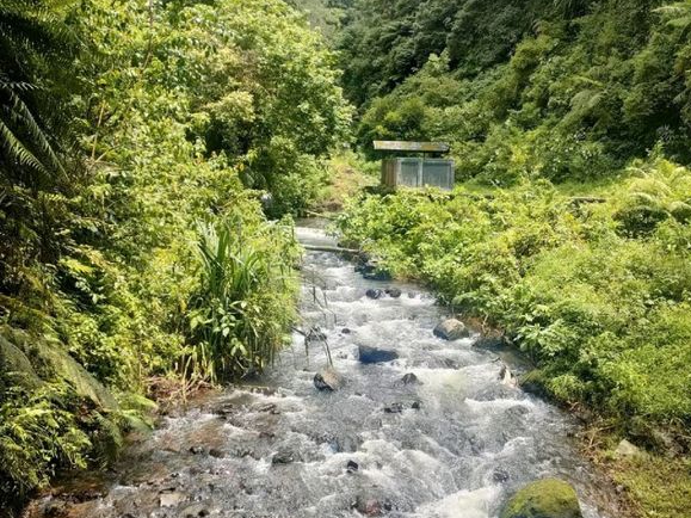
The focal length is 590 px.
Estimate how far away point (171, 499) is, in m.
4.73
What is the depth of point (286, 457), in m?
5.53
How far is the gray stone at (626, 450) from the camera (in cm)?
552.0
